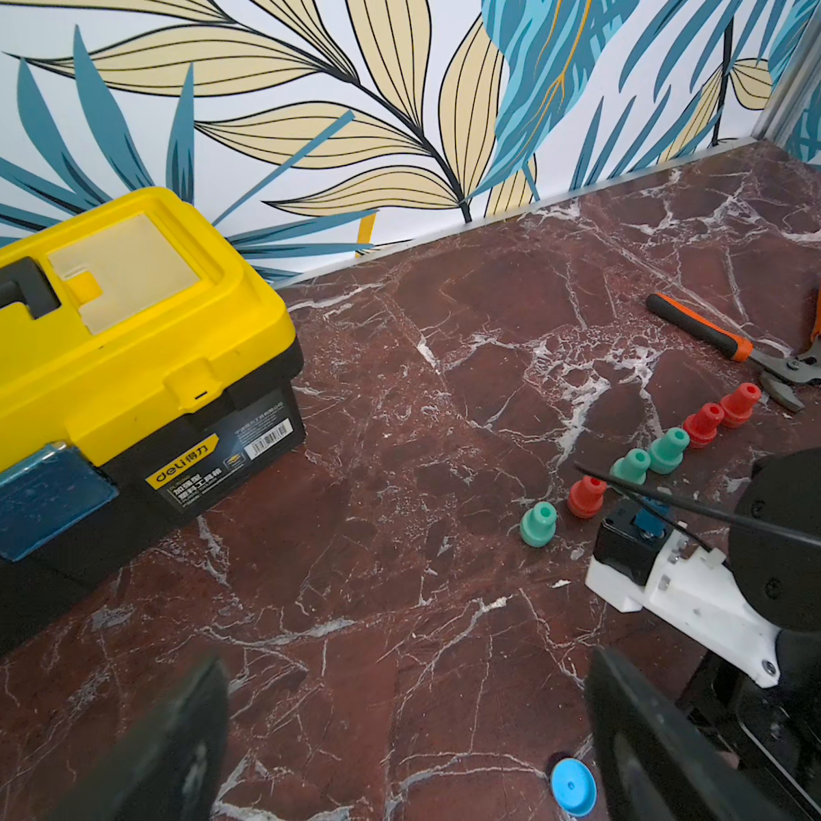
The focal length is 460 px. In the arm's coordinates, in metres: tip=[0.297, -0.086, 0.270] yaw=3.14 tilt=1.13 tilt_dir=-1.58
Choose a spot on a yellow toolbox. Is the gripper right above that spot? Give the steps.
Yellow toolbox: at (2, 370)
Going straight down, the gripper lands at: (409, 750)
Error right in the picture ≈ -0.223 m
Error up in the picture ≈ 0.154 m
Picture right, in the arm's axes = (cos(yaw), sin(yaw)) = (cos(3.14), sin(3.14)) = (-1.000, 0.002)
Picture up, in the arm's axes = (-sin(yaw), cos(yaw)) = (-0.002, -1.000)
Move = error right × picture right + error up × picture up = -0.223 × (-1.000, 0.002) + 0.154 × (-0.002, -1.000) = (0.223, -0.154) m
New position = tip + move = (0.297, -0.086) + (0.223, -0.154) = (0.520, -0.240) m
Distance to move = √(0.223² + (-0.154)²) = 0.271 m
Lined up (within 0.02 m)? 0.271 ≥ 0.02, so no
